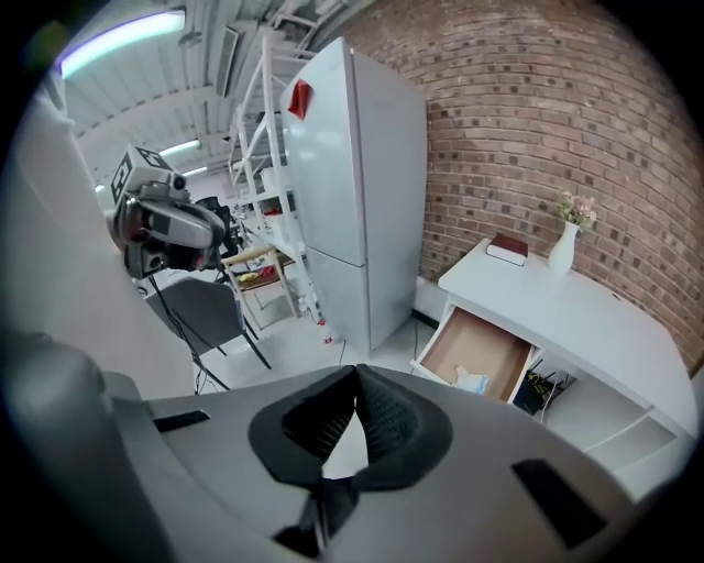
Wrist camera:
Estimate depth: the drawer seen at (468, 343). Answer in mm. Somewhere near 533 mm.
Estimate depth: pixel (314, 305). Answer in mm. Somewhere near 1364 mm.
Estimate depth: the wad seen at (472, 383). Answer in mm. Somewhere near 431 mm.
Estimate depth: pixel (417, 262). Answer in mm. Somewhere near 1109 mm.
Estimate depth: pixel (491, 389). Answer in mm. Somewhere near 404 mm.
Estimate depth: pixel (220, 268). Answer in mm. Somewhere near 1946 mm.
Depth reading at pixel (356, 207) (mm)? It's roughly 582 mm from the lens.
